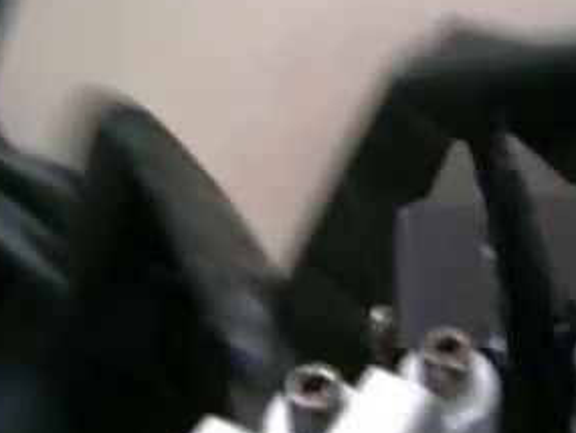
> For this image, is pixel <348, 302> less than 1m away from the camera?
yes
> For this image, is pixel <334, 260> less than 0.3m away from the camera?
no
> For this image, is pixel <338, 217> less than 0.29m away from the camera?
no
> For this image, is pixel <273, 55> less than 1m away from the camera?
yes
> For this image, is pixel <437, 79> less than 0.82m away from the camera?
yes
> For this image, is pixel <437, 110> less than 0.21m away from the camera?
no
